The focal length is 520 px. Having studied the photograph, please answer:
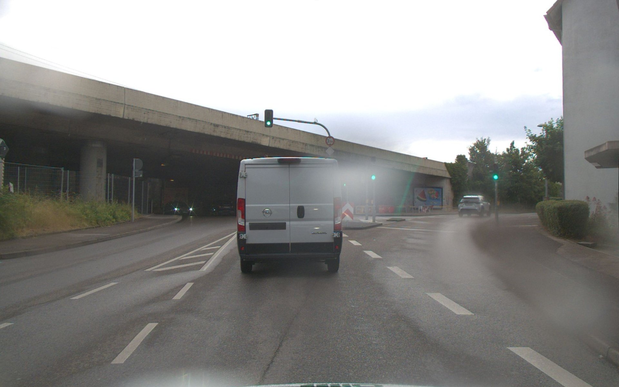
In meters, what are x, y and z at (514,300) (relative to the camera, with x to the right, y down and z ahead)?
(3.05, 1.60, 7.94)

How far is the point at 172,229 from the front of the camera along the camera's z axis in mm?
24117

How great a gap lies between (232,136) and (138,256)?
80.4ft

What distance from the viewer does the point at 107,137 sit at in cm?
3251

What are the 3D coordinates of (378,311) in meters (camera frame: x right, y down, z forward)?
(0.86, 1.55, 7.01)

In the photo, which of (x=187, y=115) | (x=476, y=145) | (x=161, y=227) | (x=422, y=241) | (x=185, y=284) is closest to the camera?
(x=185, y=284)

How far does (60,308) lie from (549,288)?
7.25 metres

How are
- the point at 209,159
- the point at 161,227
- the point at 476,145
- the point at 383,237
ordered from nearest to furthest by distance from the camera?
the point at 383,237 < the point at 161,227 < the point at 209,159 < the point at 476,145

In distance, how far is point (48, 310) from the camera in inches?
274

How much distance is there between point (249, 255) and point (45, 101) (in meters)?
22.3

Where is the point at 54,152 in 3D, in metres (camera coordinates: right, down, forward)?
(-20.15, -2.80, 40.24)

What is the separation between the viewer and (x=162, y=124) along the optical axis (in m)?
32.7

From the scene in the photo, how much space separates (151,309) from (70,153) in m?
37.6

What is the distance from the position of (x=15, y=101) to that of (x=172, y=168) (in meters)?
28.2

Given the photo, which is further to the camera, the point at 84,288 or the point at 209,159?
the point at 209,159

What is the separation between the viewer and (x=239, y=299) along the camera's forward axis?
777 cm

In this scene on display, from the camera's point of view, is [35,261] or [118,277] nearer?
[118,277]

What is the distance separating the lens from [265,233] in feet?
31.6

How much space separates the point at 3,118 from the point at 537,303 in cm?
2871

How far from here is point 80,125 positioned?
3106 cm

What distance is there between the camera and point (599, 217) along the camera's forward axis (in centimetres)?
1760

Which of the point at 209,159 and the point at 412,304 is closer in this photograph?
the point at 412,304

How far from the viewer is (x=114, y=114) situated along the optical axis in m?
30.1
